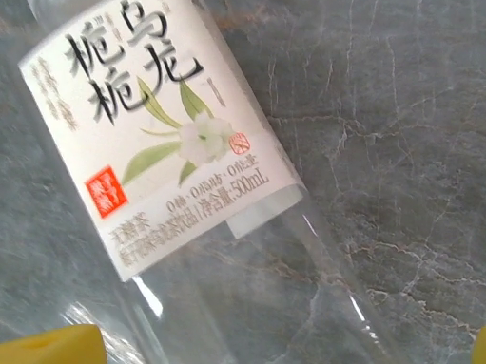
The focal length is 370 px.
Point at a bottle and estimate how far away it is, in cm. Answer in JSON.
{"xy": [262, 339], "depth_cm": 15.1}
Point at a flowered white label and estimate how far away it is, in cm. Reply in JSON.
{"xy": [167, 149], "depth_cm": 10.7}
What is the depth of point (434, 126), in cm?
14.4
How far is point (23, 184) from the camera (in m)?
0.173
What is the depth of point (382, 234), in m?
0.145
